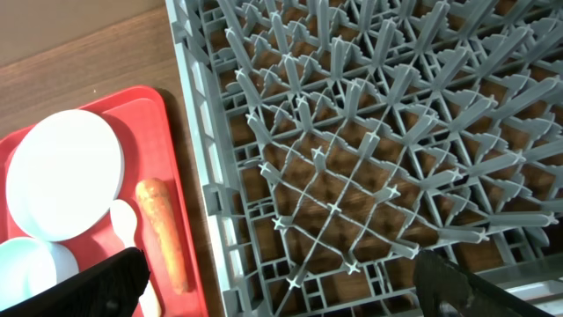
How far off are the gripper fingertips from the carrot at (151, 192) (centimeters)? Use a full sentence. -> From the end effector fingertips to the carrot at (151, 192) it is 29.3 cm.
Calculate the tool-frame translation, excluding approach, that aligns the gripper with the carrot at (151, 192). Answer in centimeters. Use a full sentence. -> In the gripper's own frame, pointing the fingers straight at the carrot at (151, 192) calls for a shift of 15.5 cm left and 11.0 cm down.
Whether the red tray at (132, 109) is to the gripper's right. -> No.
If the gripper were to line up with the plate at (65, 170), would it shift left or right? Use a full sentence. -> To center on the plate at (65, 170), the arm must translate left.
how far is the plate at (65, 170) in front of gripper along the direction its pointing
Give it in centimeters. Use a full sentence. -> Measured along the approach axis, the fingertips are short of the plate at (65, 170) by 29.3 cm.
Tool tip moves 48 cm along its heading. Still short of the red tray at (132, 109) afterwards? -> No.
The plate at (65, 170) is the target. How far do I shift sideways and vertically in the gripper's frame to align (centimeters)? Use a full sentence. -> The in-plane displacement from the gripper axis to the plate at (65, 170) amounts to 31.2 cm left and 11.6 cm down.
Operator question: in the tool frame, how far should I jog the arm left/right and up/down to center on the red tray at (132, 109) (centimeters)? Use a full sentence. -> The alignment correction needed for the red tray at (132, 109) in the end effector's frame is 21.6 cm left and 3.7 cm down.
